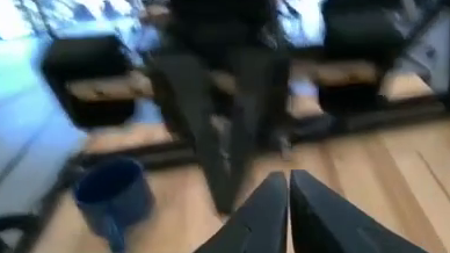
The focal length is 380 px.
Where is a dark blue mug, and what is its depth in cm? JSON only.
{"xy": [121, 205], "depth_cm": 51.9}
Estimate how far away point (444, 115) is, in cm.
67.5
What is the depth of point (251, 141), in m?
0.172
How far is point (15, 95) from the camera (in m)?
3.916
